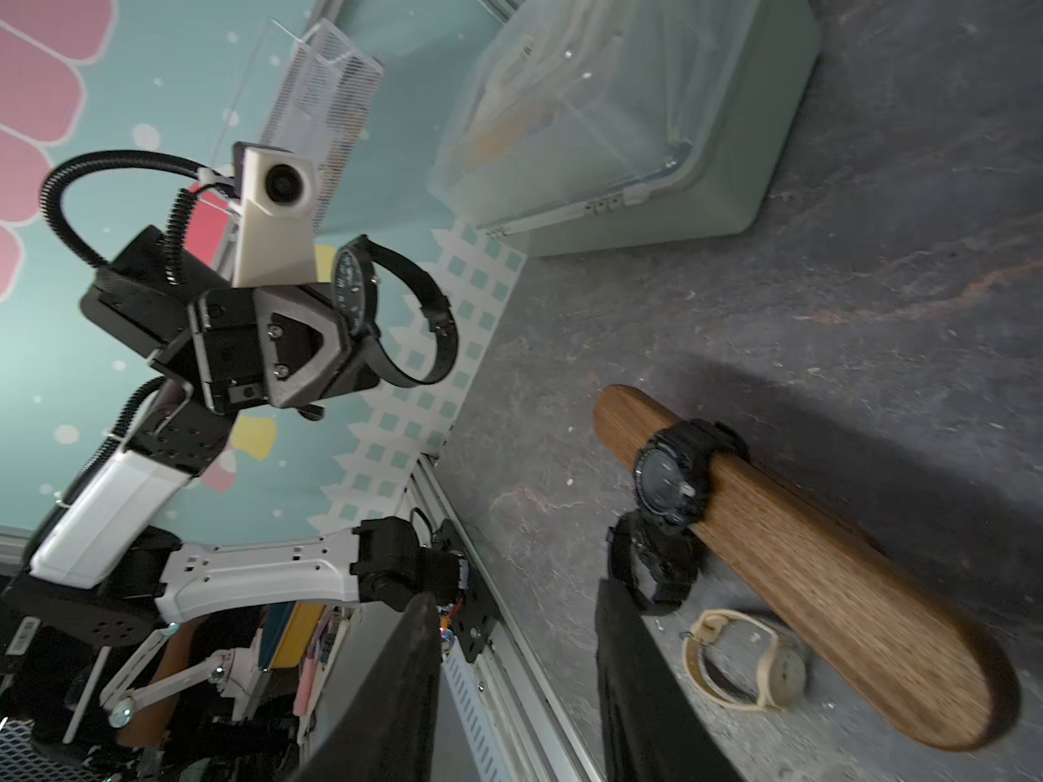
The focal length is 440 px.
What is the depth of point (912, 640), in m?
0.173
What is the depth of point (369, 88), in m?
0.560
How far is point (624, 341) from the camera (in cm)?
49.4
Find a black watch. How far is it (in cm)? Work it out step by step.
Location: (360, 256)
Edges: (350, 336), (438, 286)
Size in pixels = √((438 − 350)² + (336 − 286)²) = 101 px
Physical size ≈ 5.0 cm
Depth = focal length × physical size / size in pixels = 440 × 5.0 / 101 = 21.8 cm
